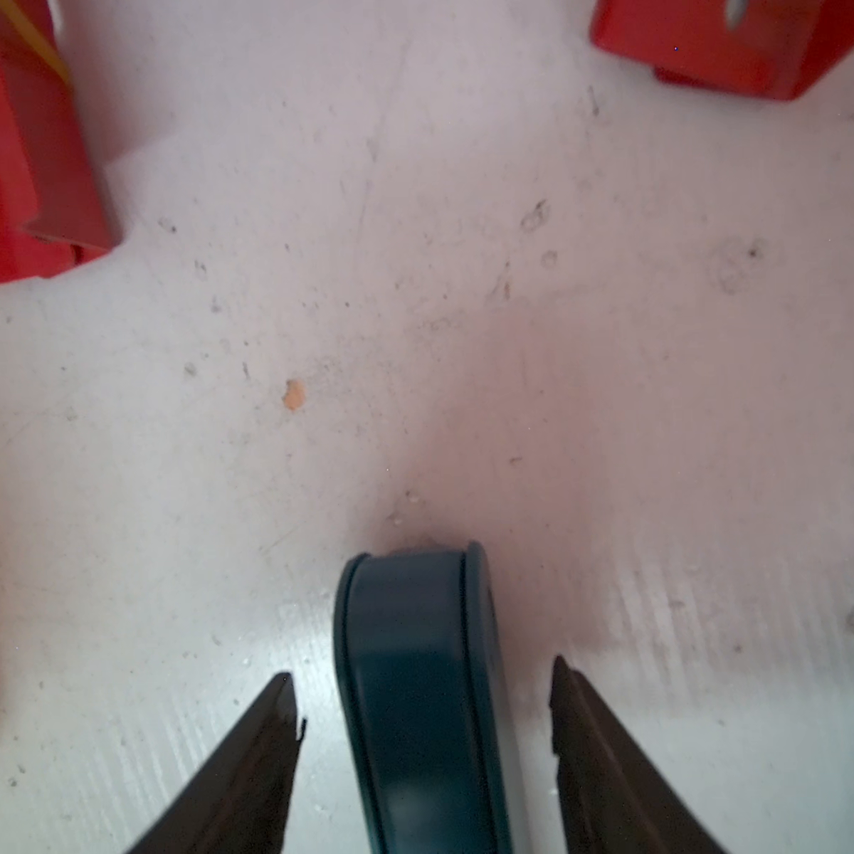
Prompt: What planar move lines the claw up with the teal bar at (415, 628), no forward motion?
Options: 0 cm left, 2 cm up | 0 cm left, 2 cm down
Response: 0 cm left, 2 cm up

